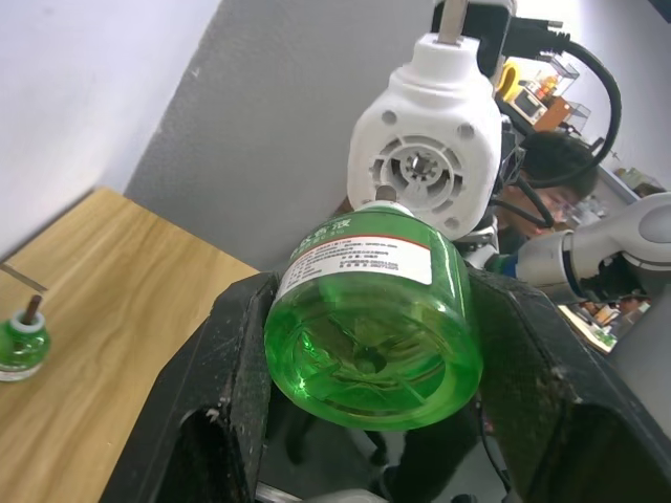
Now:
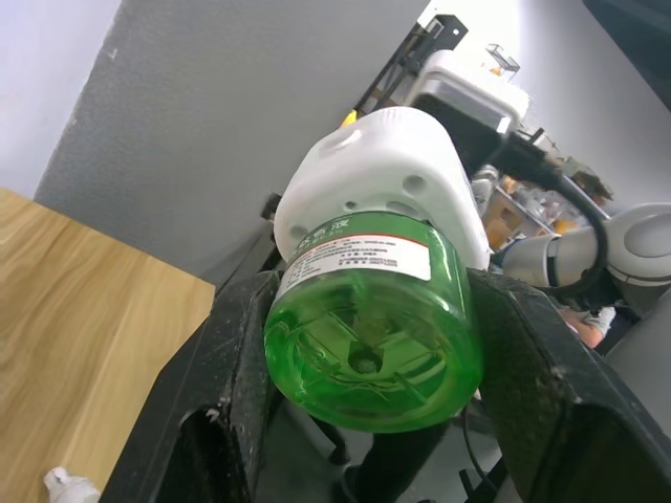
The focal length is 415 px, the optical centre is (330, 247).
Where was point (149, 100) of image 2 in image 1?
[224, 112]
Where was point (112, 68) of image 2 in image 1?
[195, 85]
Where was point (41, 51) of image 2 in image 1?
[146, 74]
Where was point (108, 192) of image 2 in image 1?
[184, 193]
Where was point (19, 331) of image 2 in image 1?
[125, 306]
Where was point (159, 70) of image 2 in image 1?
[234, 86]
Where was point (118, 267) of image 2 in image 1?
[197, 259]
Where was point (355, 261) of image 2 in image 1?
moved
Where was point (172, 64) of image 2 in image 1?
[245, 80]
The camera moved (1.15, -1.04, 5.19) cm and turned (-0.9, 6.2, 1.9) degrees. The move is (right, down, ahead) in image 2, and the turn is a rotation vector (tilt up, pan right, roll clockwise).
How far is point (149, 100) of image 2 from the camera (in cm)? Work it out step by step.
In image 1: (224, 112)
Lens distortion: small
Corrected for the turn = (224, 112) rotated by (0.9, -6.2, -1.9) degrees = (169, 104)
Shift in x = 169 - 149 = 20 px
Pixels from centre = 169 - 330 = -161 px
Depth = (focal length * move right - pixels from centre * move ahead) / shift = (415 * 1.15 - (-161) * 5.19) / 20 = (477.25 - (-835.59)) / 20 = 1312.84 / 20 = 65.6 cm
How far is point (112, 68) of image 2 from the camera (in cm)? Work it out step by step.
In image 1: (195, 85)
Lens distortion: small
Corrected for the turn = (195, 85) rotated by (0.9, -6.2, -1.9) degrees = (136, 76)
Shift in x = 136 - 112 = 24 px
Pixels from centre = 136 - 330 = -194 px
Depth = (focal length * move right - pixels from centre * move ahead) / shift = (415 * 1.15 - (-194) * 5.19) / 24 = (477.25 - (-1006.86)) / 24 = 1484.11 / 24 = 61.8 cm
